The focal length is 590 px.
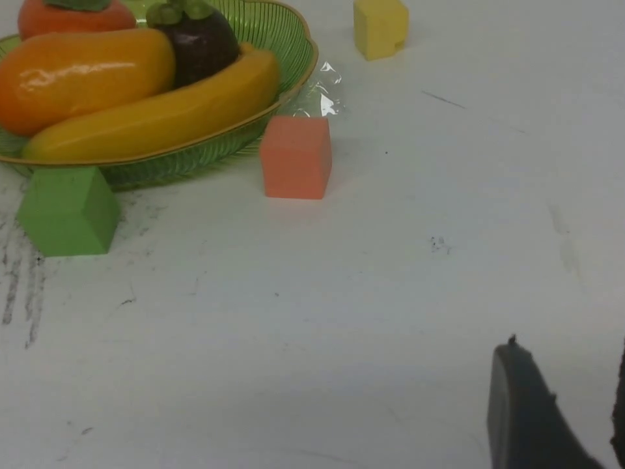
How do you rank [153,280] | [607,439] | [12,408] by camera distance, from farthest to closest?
[153,280]
[12,408]
[607,439]

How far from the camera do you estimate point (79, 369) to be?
278 millimetres

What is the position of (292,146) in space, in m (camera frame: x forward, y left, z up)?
(0.333, 0.011, 0.049)

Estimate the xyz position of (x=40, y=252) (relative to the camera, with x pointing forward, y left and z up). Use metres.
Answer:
(0.341, 0.152, -0.010)

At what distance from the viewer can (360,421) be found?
9.62 inches

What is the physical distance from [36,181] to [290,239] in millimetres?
138

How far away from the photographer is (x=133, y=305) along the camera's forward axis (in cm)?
30.5

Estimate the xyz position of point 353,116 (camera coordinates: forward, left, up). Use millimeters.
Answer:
(417, -29, 83)

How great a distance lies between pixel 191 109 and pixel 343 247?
13.6 cm

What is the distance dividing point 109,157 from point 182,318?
126 mm

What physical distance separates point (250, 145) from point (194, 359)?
169 mm

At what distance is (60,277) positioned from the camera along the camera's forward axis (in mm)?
324

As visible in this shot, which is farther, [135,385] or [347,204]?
[347,204]

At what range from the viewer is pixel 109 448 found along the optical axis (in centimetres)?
24.7

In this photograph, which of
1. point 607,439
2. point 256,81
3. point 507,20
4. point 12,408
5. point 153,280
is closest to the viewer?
point 607,439

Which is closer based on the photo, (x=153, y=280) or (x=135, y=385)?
(x=135, y=385)

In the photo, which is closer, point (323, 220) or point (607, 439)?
point (607, 439)

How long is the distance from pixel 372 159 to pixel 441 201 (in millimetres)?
59

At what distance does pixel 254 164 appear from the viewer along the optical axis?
1.261 feet

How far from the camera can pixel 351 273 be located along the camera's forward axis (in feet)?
1.005

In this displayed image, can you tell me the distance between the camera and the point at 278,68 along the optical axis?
425 millimetres

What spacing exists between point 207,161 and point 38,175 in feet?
0.305

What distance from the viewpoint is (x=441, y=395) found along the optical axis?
0.249 m
